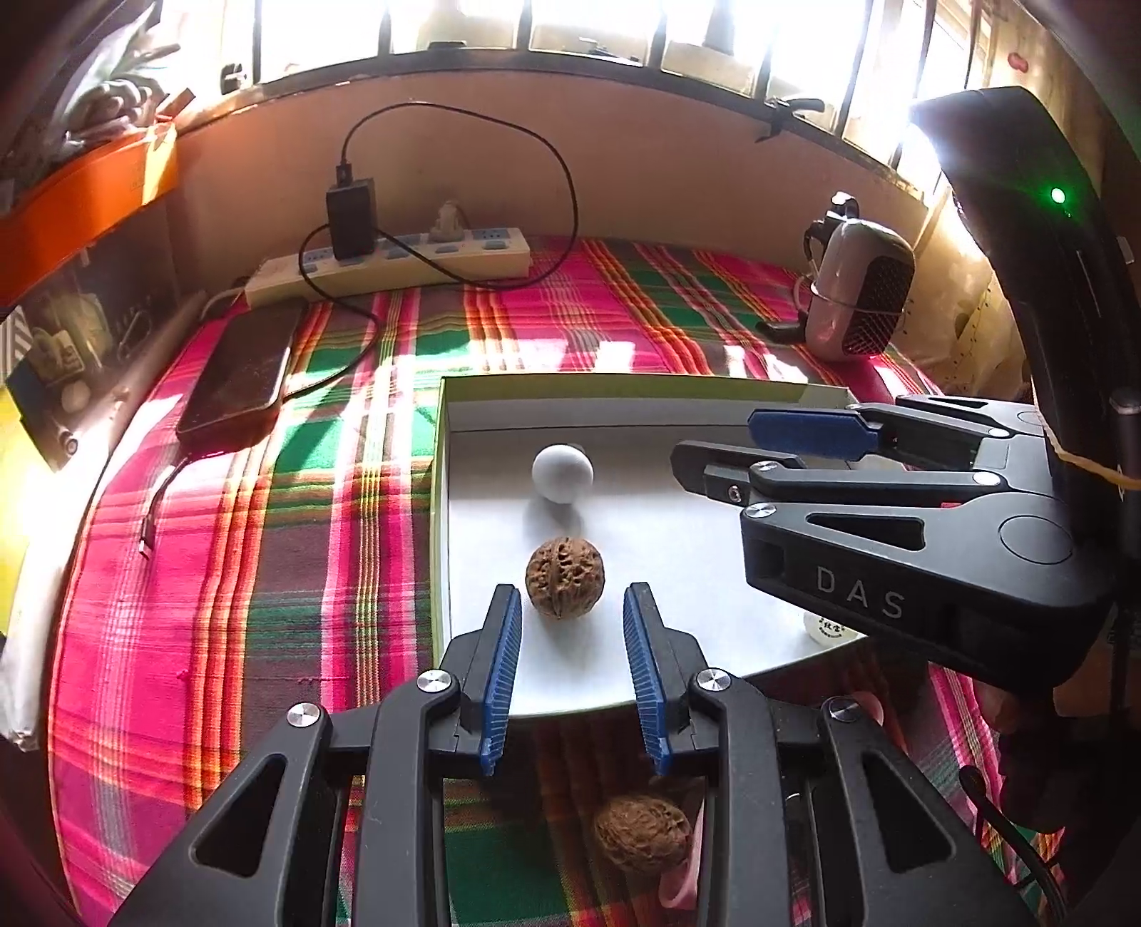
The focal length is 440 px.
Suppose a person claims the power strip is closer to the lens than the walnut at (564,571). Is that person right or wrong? wrong
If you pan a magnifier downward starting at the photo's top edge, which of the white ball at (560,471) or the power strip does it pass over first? the power strip
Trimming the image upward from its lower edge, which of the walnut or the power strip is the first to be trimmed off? the walnut
